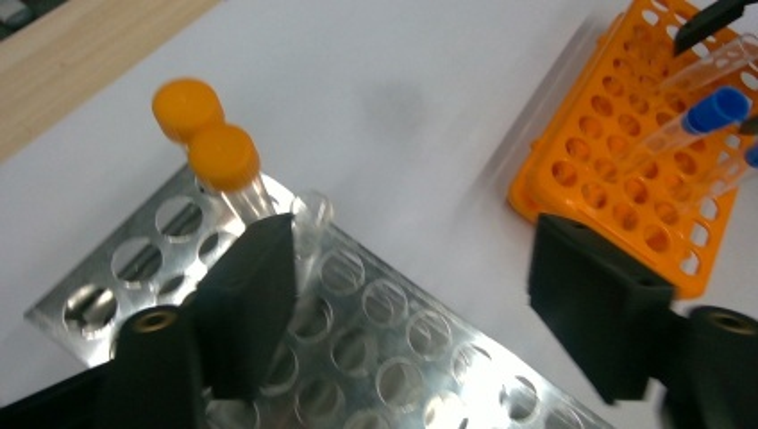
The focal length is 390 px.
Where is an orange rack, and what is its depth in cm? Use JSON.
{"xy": [569, 183], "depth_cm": 24.2}
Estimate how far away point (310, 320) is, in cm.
16.1
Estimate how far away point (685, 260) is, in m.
0.236
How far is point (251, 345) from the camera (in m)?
0.069
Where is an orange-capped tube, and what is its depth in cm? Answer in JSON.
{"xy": [224, 163], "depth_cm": 12.1}
